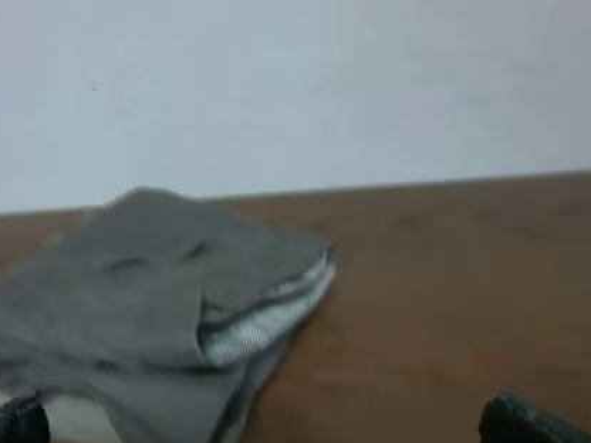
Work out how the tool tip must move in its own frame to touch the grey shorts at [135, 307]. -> 8.0 cm to the left / 8.2 cm down / 17.1 cm forward.
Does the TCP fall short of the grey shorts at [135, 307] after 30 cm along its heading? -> no
